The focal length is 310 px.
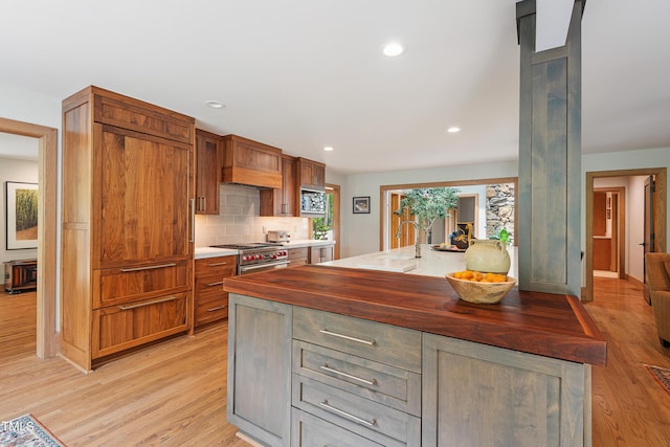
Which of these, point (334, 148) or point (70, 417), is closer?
point (70, 417)

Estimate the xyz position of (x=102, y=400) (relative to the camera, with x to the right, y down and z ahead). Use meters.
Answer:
(-1.59, 1.21, 2.14)

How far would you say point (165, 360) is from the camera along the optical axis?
2754 mm

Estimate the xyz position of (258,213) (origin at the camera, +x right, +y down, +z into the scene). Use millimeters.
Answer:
(-1203, -164, 4914)

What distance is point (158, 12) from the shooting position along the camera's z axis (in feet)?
5.31

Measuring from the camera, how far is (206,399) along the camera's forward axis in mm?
2176

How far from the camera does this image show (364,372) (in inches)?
51.2

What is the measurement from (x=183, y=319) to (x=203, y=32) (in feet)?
8.59

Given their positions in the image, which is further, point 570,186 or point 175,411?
point 175,411

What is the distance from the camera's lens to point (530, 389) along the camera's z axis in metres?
0.99

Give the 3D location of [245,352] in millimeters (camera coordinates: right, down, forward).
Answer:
(-480, 690, 1685)

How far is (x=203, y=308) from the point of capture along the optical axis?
3.44 metres

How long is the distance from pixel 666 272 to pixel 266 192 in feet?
15.7

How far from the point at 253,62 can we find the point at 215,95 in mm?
734

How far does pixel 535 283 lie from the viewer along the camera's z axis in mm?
1474

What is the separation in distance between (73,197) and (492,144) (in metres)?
4.76

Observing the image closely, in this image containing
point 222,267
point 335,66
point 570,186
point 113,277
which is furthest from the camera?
point 222,267

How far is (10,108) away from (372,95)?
2.93 meters

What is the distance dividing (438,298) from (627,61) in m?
2.25

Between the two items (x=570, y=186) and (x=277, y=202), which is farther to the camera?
(x=277, y=202)

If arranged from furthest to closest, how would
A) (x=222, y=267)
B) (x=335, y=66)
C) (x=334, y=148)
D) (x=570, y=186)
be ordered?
1. (x=334, y=148)
2. (x=222, y=267)
3. (x=335, y=66)
4. (x=570, y=186)

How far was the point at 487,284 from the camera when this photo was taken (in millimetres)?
1189

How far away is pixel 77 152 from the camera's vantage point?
263cm
